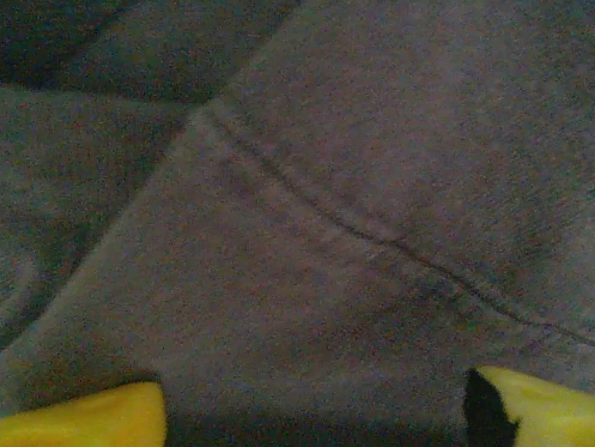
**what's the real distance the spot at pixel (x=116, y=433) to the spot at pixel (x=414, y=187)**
65 millimeters

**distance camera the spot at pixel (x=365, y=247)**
88 millimeters

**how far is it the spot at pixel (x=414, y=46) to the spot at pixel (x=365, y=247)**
36 millimeters

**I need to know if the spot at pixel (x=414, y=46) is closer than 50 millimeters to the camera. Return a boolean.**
false

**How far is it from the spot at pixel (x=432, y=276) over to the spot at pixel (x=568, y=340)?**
33 millimeters

